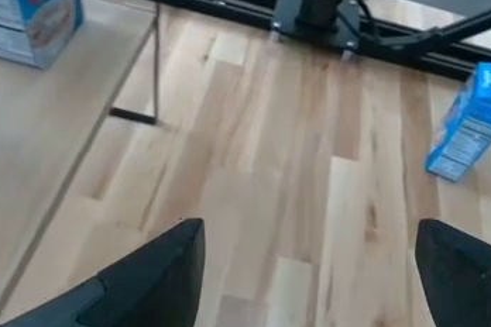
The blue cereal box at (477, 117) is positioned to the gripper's right.
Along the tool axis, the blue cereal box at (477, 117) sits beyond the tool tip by 0.371 metres.
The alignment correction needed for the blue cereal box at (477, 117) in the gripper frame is 0.202 metres right and 0.065 metres down.
